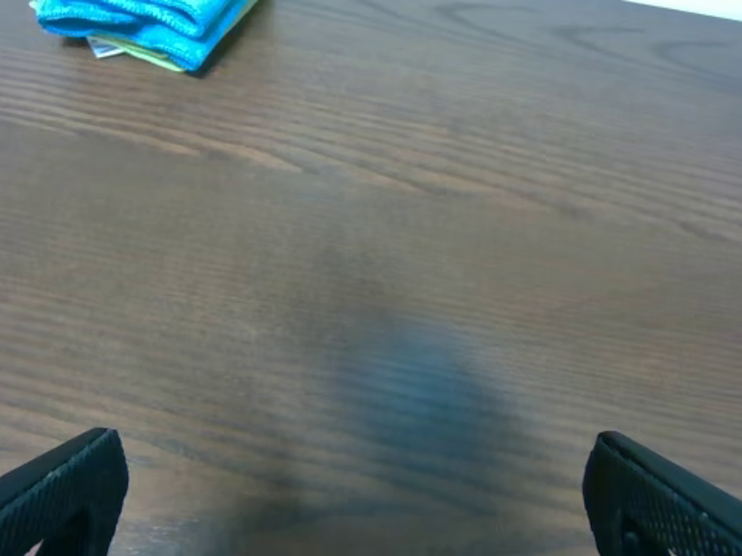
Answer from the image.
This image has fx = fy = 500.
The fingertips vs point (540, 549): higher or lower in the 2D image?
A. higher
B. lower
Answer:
A.
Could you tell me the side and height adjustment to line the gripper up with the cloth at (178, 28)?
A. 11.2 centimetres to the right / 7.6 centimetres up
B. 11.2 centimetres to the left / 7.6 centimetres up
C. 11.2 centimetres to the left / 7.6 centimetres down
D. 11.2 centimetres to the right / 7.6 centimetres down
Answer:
B.
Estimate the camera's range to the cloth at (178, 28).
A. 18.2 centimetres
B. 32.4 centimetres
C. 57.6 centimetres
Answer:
B.
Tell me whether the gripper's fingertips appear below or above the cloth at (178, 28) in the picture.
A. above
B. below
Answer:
B.
